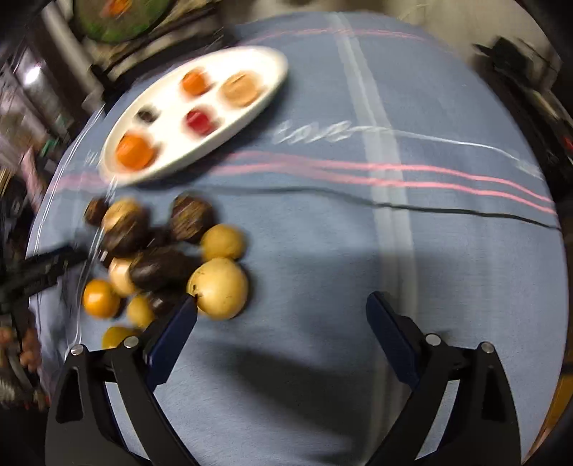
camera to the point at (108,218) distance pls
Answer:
Approximately 0.159 metres.
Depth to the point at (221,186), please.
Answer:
Estimated at 0.175 metres.
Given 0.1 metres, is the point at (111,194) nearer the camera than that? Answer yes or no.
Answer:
No.
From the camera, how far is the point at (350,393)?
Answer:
About 0.101 metres from the camera.
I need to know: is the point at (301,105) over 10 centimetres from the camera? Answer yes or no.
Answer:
Yes.
